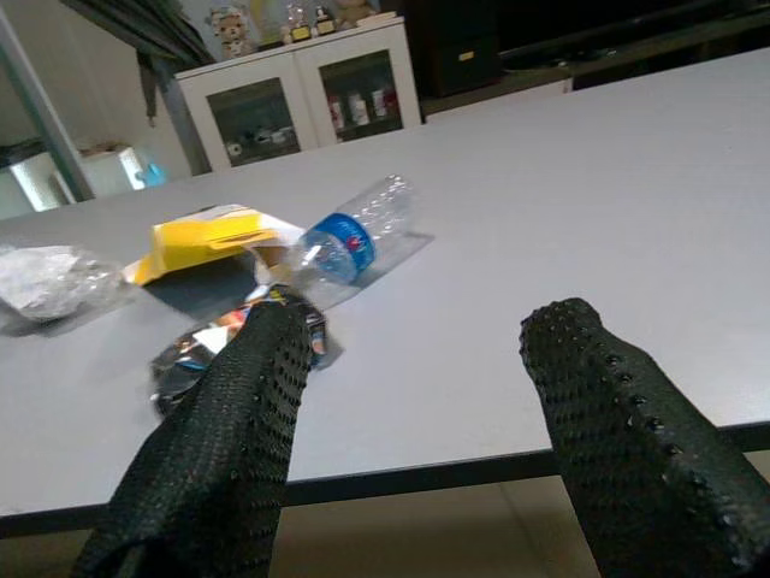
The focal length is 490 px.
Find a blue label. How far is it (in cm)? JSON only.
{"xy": [341, 225], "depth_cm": 32.5}
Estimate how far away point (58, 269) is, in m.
0.41
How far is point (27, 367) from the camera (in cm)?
34.5
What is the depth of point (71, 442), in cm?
25.9
